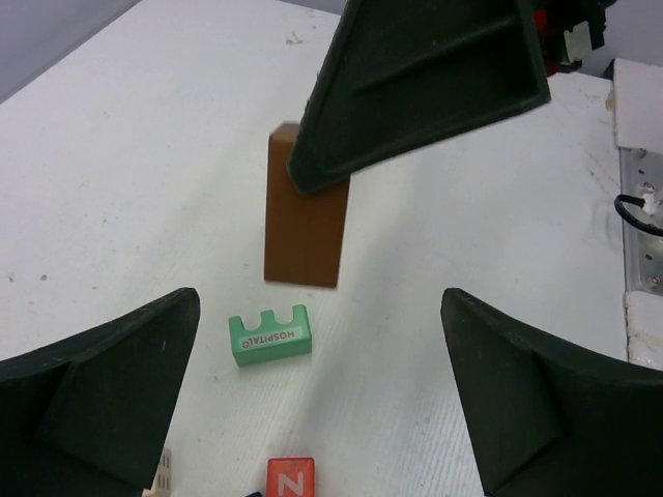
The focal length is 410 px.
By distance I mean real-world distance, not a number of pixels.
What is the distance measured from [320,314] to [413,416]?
11.0 centimetres

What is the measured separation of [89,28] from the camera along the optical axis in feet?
1.934

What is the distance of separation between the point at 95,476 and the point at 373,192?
0.369 metres

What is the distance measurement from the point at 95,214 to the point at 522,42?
1.303 ft

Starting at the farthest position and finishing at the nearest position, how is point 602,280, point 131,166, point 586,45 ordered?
point 131,166 → point 602,280 → point 586,45

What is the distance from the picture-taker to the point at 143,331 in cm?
10.5

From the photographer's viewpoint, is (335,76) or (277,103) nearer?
(335,76)

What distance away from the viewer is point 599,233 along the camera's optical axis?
41.2 centimetres

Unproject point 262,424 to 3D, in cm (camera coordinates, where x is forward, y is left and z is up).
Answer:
(29.4, 5.5, -12.6)

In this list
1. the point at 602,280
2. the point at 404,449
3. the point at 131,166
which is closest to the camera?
the point at 404,449

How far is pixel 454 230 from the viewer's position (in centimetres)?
40.8

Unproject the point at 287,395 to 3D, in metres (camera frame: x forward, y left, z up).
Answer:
(0.306, 0.039, -0.109)

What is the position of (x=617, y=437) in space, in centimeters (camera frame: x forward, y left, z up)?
(6.0, -4.2, -2.8)

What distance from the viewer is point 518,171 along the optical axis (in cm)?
46.0

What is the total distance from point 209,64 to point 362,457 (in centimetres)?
50.2

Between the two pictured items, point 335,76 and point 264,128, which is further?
point 264,128

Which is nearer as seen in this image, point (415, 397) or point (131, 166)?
point (415, 397)

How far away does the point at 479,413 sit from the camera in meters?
0.112

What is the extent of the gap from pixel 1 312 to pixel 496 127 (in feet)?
1.790

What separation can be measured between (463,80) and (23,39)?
24.79 inches

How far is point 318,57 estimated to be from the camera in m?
0.555

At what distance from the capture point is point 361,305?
354 millimetres

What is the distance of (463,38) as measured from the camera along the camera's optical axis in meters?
0.121
